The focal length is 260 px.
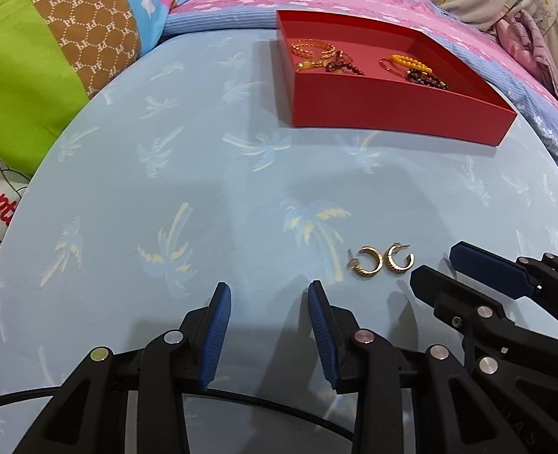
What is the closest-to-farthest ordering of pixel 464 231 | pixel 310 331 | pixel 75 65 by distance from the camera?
pixel 310 331 < pixel 464 231 < pixel 75 65

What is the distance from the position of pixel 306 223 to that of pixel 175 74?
249 millimetres

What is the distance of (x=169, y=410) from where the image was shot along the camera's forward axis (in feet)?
0.156

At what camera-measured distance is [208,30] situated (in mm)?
354

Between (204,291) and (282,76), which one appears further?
(282,76)

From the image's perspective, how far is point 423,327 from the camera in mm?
116

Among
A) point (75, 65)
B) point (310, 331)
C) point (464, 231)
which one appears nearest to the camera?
point (310, 331)

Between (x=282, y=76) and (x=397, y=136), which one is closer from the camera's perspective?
(x=397, y=136)

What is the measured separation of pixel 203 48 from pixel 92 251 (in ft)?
1.058

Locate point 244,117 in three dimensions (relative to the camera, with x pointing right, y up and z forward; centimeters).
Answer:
(-2.9, 9.1, 19.9)

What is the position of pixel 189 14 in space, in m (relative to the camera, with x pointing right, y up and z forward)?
(-0.158, 0.387, 0.327)

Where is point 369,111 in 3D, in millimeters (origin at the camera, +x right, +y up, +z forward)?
(72, 89, 177)

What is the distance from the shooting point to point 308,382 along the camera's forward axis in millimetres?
104

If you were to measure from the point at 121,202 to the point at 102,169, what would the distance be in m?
0.046

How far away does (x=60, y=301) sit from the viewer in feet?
0.369

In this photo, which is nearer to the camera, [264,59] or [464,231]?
[464,231]

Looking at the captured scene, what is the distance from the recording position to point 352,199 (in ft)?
0.521

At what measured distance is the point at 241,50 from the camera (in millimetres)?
287

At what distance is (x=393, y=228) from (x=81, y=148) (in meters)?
0.265

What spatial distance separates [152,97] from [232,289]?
0.221 metres

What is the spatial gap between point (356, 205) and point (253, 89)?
0.157 metres

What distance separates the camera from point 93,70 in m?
0.205

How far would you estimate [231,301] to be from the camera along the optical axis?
0.124 metres
